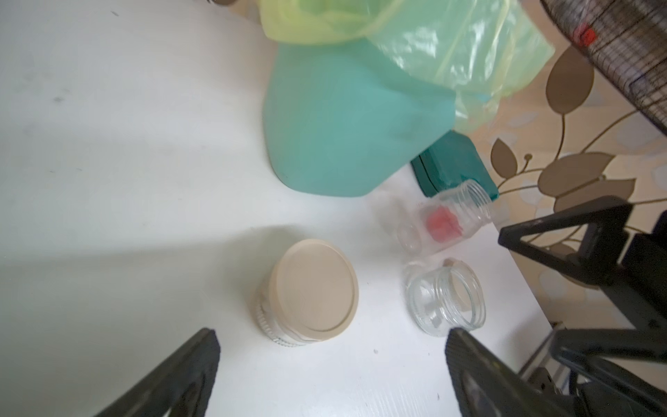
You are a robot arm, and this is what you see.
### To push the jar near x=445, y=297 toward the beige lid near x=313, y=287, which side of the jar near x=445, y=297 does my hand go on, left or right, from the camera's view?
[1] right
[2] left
1

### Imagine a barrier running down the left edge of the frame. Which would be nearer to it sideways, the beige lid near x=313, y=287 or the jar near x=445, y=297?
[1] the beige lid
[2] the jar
1

